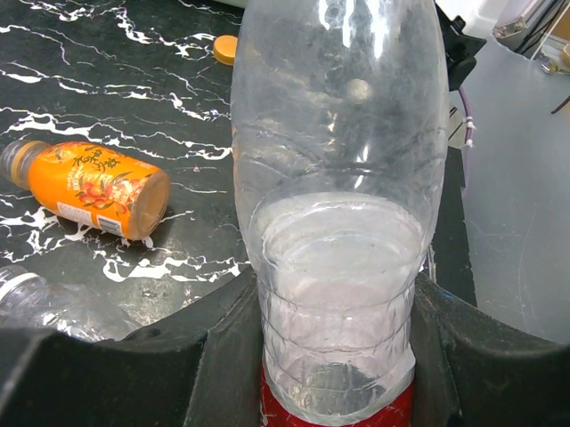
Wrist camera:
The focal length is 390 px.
[request] If someone pokes the left side of the orange-yellow cap at 226,42 from the camera's perspective, does it slide closer or farther with respect to the bottle at 100,189?
[reply] farther
[request] If the arm drove the camera straight at either of the orange-yellow cap at 226,42 or the bottle at 100,189 at the same speed, which would leave more time to stop before impact?
[reply] the orange-yellow cap
[request] If the bottle at 100,189 and the orange-yellow cap at 226,42 are sorted by x with reverse=True, which ends up last, the orange-yellow cap at 226,42 or the bottle at 100,189?
[reply] the bottle
[request] Assuming the orange-yellow cap at 226,42 and the bottle at 100,189 were identical in real size, which would cover more pixels, the orange-yellow cap at 226,42 or the bottle at 100,189?
[reply] the bottle
